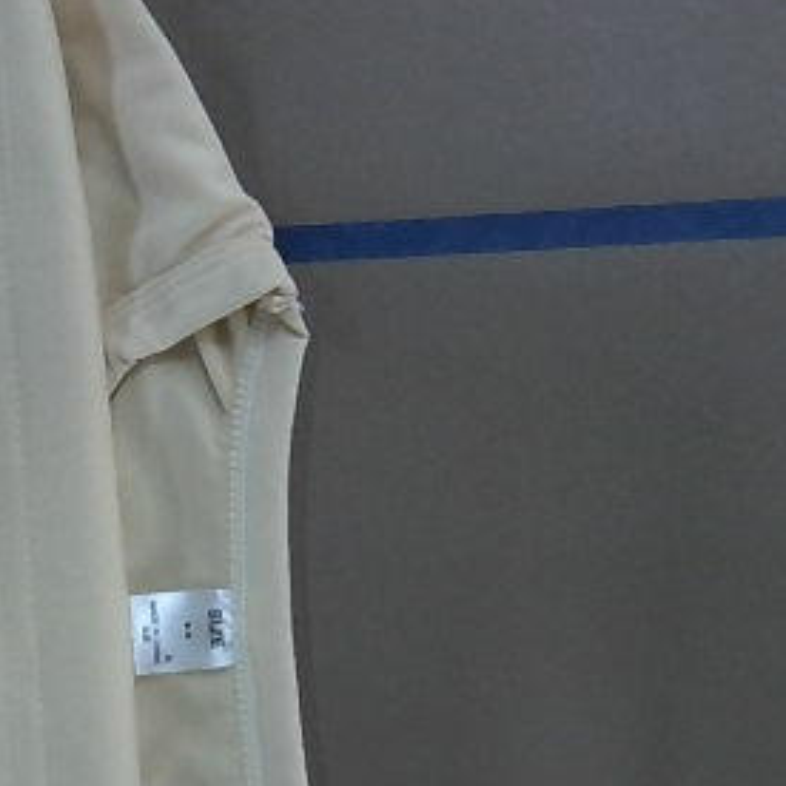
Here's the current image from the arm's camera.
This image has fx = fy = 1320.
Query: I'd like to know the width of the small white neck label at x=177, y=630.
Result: Best guess: 2.6cm.
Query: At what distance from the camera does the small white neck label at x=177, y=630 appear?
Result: 33.4cm, roughly.
